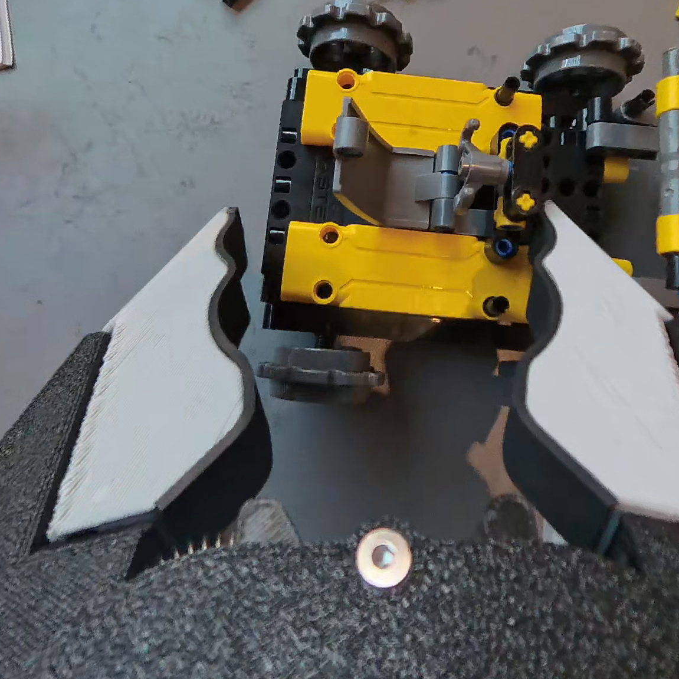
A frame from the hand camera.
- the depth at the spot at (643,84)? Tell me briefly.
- About 162 millimeters.
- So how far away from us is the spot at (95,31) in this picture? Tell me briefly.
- 176 millimeters, roughly.
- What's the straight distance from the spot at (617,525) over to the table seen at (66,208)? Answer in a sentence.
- They're about 192 millimeters apart.
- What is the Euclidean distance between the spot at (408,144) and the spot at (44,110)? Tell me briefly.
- Roughly 145 millimeters in a straight line.
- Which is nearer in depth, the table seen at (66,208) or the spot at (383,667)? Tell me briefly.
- Closer: the spot at (383,667)
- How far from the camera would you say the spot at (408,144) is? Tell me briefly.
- Roughly 123 millimeters.
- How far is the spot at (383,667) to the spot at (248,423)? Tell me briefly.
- Somewhere around 36 millimeters.
